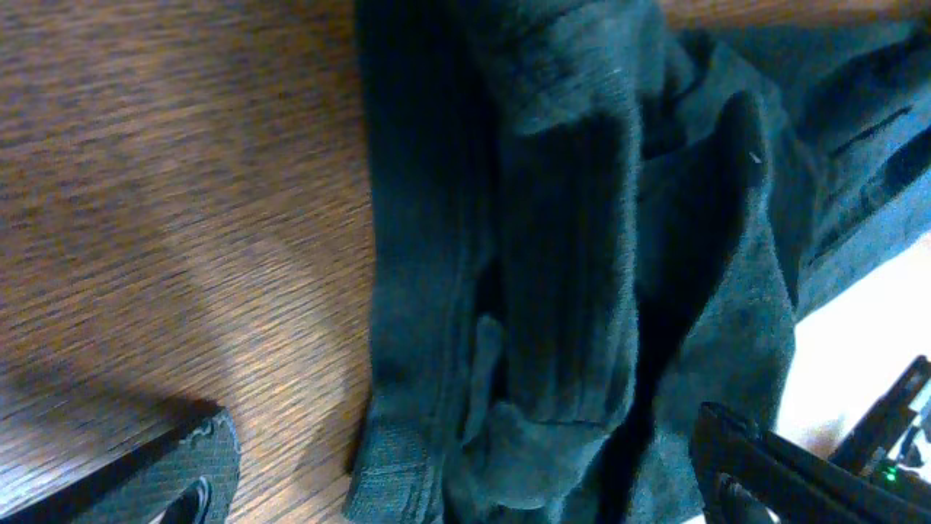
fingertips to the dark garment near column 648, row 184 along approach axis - 4.9 cm
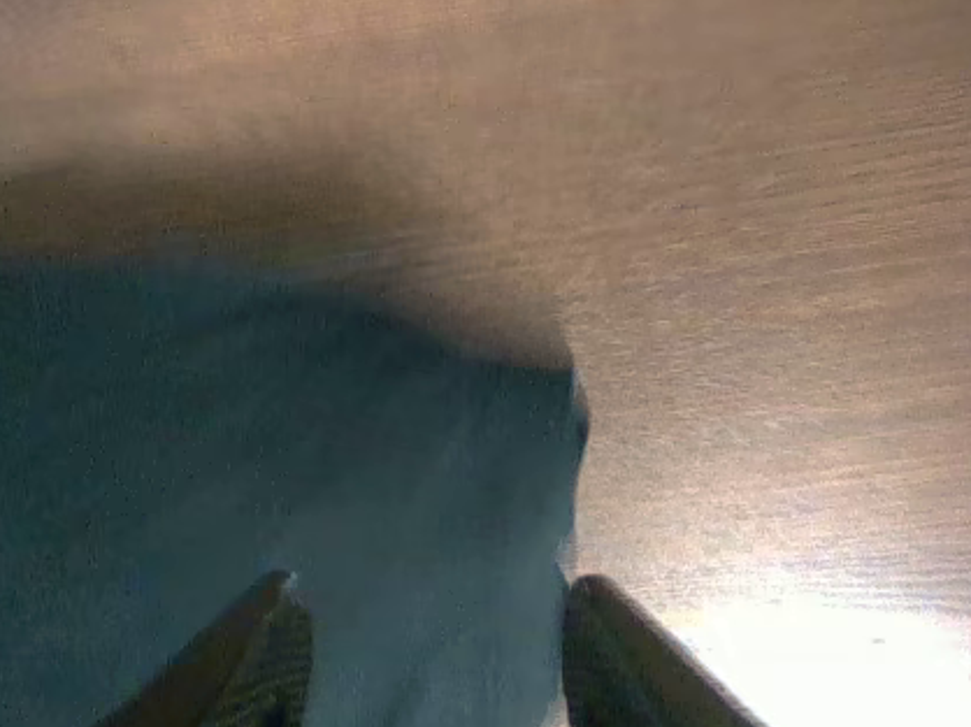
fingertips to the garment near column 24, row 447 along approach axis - 18.6 cm
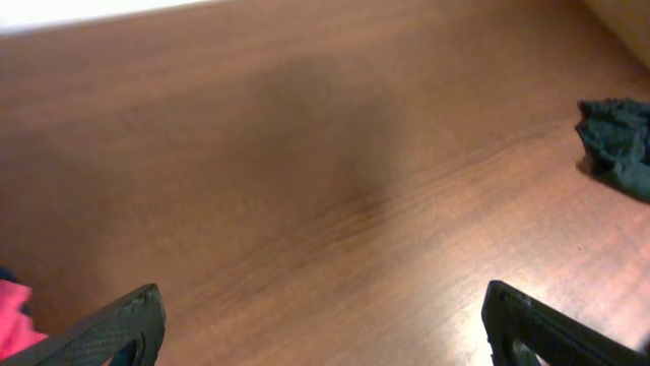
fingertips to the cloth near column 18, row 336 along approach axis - 9.3 cm
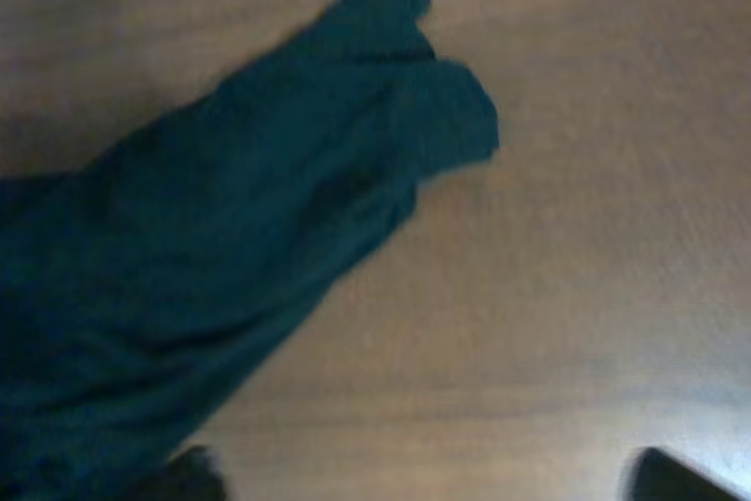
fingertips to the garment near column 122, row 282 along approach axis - 26.3 cm
